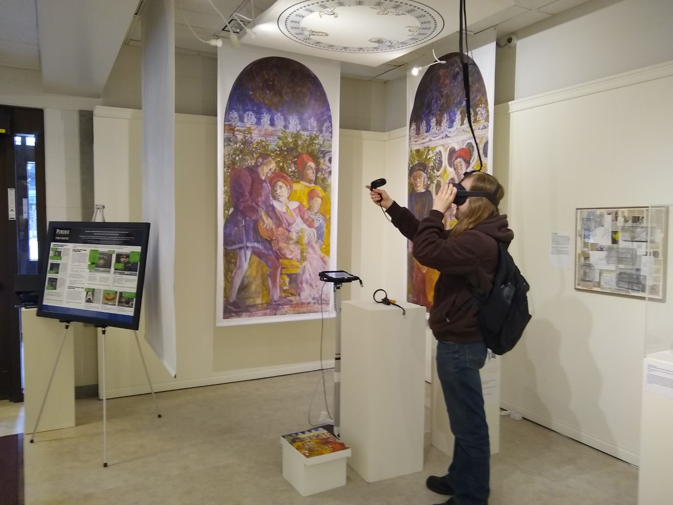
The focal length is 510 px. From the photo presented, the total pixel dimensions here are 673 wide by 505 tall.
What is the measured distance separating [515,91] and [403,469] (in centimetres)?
282

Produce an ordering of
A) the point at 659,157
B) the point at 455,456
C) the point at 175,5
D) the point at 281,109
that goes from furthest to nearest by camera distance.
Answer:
the point at 281,109 > the point at 175,5 > the point at 659,157 > the point at 455,456

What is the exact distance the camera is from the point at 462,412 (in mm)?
2357

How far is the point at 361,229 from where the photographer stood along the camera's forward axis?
520 cm

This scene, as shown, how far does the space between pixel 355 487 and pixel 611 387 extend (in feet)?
5.63

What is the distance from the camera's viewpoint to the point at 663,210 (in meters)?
2.69

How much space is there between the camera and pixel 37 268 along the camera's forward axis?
4312 millimetres

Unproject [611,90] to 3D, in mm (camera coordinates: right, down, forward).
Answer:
(1697, -997, 3137)

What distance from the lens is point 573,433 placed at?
3396 mm

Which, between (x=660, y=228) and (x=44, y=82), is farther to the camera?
(x=44, y=82)

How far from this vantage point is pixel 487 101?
3740 millimetres

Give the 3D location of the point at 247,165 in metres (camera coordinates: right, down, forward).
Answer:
(-0.75, -0.73, 4.29)

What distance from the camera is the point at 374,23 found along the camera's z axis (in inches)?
127

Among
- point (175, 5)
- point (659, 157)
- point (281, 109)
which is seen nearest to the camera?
point (659, 157)

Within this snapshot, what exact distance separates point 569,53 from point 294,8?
6.21 ft

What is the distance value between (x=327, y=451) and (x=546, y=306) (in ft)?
6.22

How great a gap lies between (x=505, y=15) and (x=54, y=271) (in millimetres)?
3520

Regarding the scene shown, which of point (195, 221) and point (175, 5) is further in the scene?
point (195, 221)

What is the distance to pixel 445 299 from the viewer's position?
94.0 inches

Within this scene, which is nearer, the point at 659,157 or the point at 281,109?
the point at 659,157

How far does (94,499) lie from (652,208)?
318 cm

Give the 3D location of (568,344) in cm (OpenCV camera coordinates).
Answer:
(156, 62, 342)

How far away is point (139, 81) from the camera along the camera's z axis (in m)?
4.35
